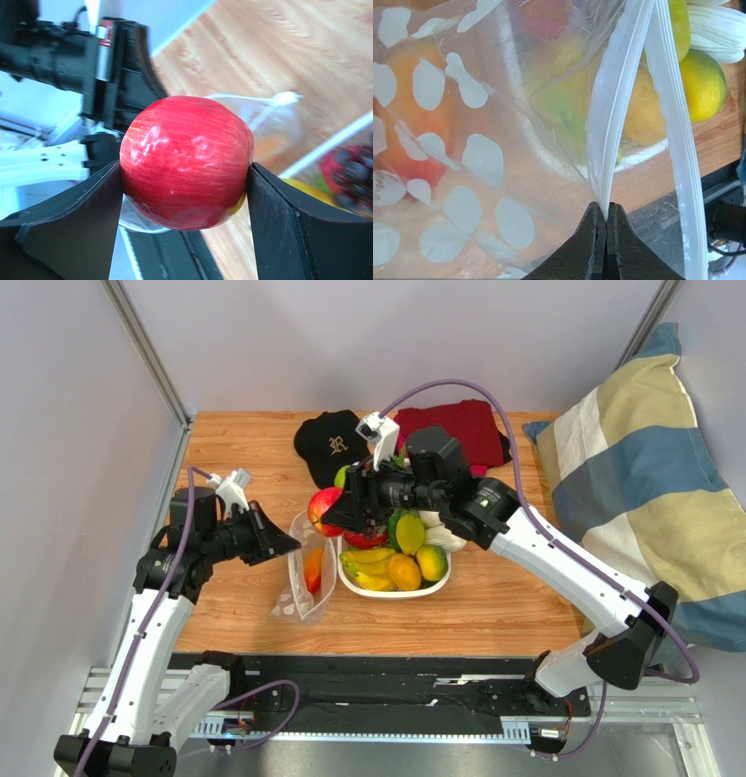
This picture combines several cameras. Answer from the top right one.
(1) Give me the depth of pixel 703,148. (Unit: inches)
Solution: I'd estimate 23.7 inches.
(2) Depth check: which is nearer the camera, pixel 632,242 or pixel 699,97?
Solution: pixel 632,242
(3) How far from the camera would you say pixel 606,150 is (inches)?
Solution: I'd estimate 5.1 inches.
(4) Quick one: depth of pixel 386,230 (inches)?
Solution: About 11.7 inches from the camera.
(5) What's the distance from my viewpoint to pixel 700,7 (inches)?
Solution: It's roughly 14.6 inches from the lens.
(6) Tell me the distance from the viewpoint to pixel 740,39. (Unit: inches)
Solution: That's 14.7 inches.
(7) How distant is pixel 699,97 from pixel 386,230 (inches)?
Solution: Somewhere around 11.6 inches.
